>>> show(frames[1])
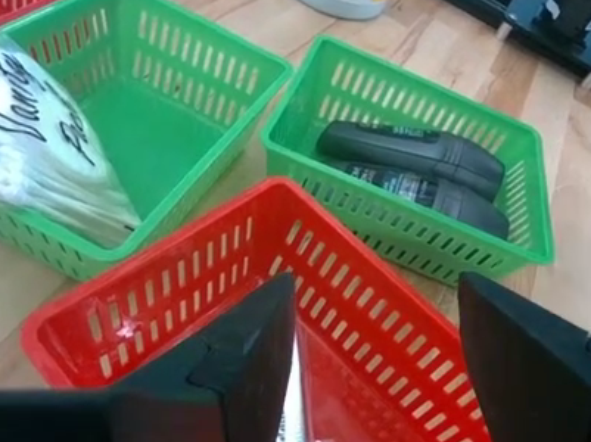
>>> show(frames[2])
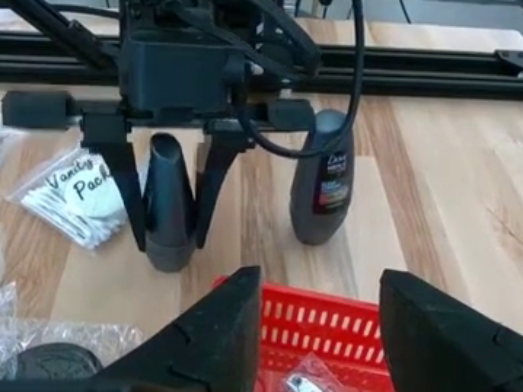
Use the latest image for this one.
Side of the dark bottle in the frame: left.
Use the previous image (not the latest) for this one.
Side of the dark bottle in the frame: right.
